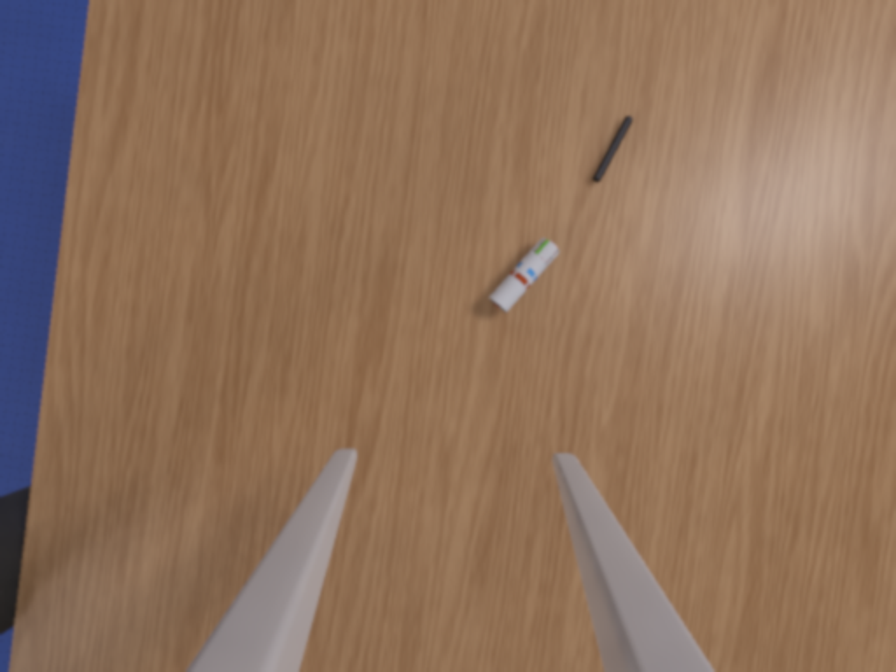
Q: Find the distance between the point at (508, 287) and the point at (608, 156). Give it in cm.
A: 11 centimeters
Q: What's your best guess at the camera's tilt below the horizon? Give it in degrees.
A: 89 deg
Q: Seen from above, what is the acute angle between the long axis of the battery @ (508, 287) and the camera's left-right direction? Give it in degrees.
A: 49 deg
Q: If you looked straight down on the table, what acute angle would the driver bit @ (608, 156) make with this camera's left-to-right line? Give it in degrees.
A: 62 deg
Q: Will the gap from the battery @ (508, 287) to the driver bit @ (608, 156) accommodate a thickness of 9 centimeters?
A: no
